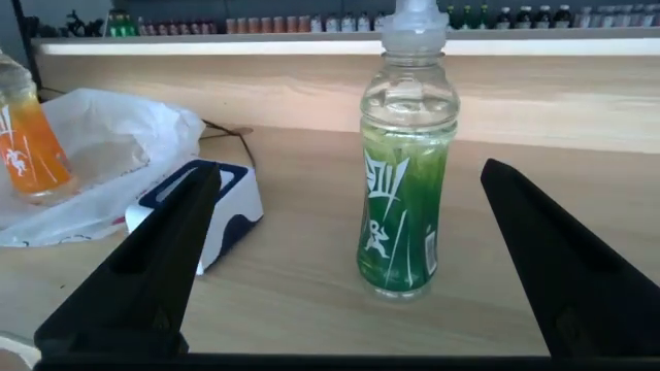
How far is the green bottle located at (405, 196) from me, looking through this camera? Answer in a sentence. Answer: That's 9.4 inches.
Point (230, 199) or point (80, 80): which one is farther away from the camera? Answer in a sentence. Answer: It would be point (80, 80).
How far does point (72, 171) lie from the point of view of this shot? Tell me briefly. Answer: Approximately 20.3 inches.
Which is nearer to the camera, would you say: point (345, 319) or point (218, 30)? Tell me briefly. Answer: Closer: point (345, 319)
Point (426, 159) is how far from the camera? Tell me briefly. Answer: Estimated at 8.9 inches.
